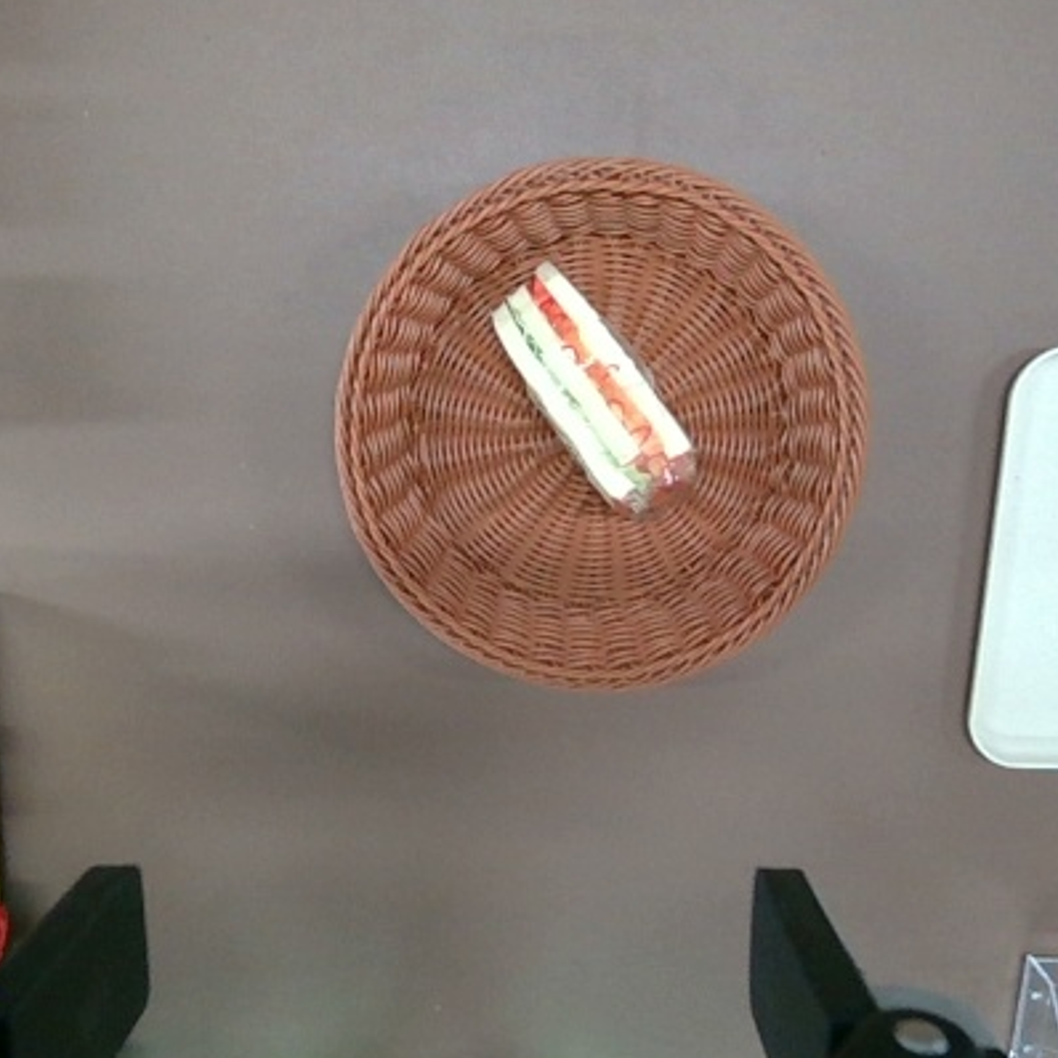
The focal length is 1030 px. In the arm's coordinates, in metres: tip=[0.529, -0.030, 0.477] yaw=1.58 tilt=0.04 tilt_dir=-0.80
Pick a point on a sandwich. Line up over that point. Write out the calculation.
Sandwich: pixel (594, 394)
Where the gripper would land: (530, 491)
Gap right in the picture ≈ 0.035 m
Gap up in the picture ≈ 0.062 m
Picture right, in the arm's axes = (cos(yaw), sin(yaw)) = (cos(1.58), sin(1.58)) = (-0.009, 1.000)
Picture up, in the arm's axes = (-sin(yaw), cos(yaw)) = (-1.000, -0.009)
Move = gap right · picture right + gap up · picture up = 0.035 · (-0.009, 1.000) + 0.062 · (-1.000, -0.009) = (-0.062, 0.034) m
New position = tip + move = (0.529, -0.030) + (-0.062, 0.034) = (0.467, 0.004) m
Length of the move = √((-0.062)² + 0.034²) = 0.071 m
Lined up already (within 0.02 m)? 0.071 ≥ 0.02, so no
